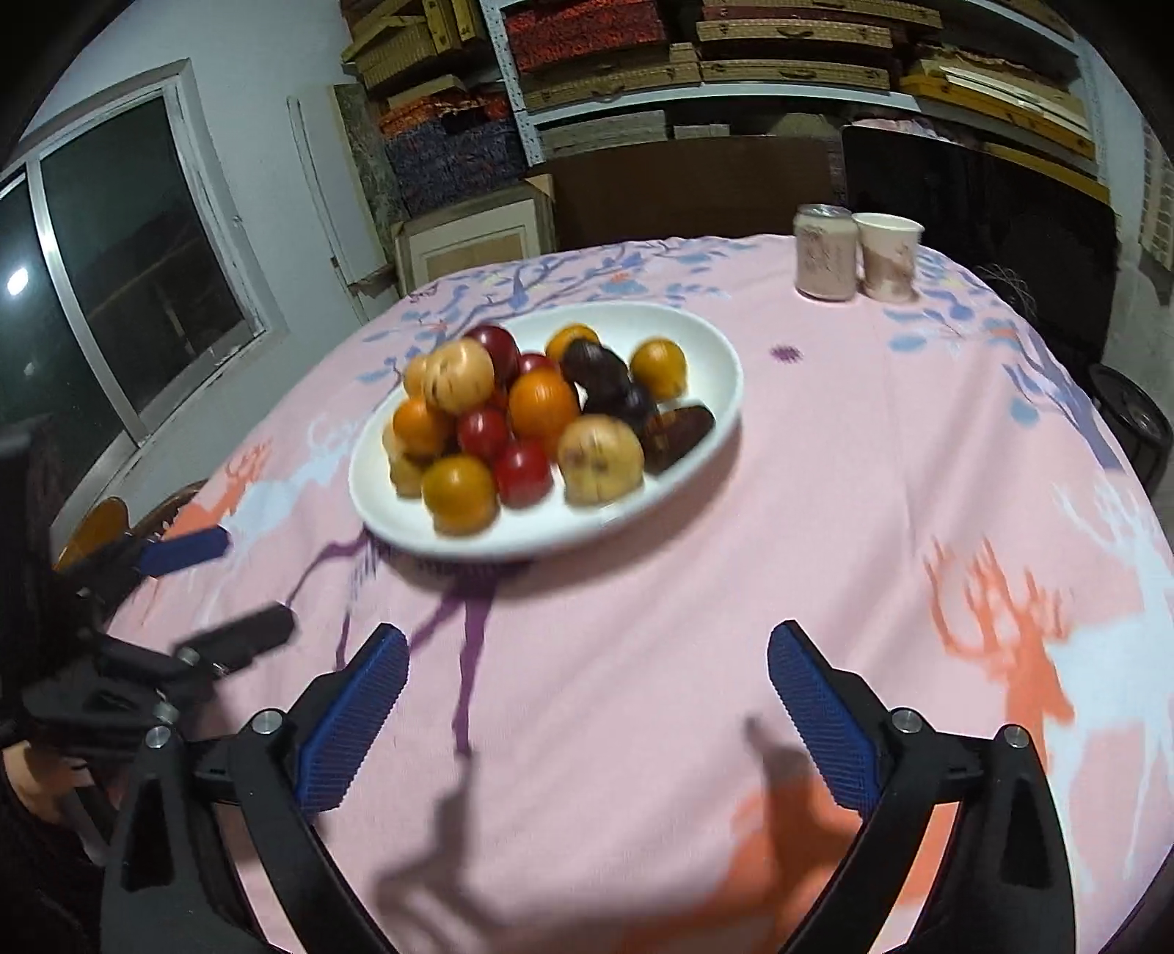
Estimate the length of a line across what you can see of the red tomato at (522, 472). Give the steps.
Real size ≈ 3.4 cm
Edge pixels: (514, 442), (531, 504)
Size in pixels = √((531 − 514)² + (504 − 442)²) = 64 px
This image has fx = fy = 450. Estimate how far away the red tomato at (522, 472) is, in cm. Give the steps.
Distance = focal length × real size / size in pixels = 450 × 3.4 / 64 = 23.9 cm
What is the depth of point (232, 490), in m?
0.349
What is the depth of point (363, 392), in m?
0.420
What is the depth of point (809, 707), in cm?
8.5
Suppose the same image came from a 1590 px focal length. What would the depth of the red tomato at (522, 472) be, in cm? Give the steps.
Distance = focal length × real size / size in pixels = 1590 × 3.4 / 64 = 84.5 cm
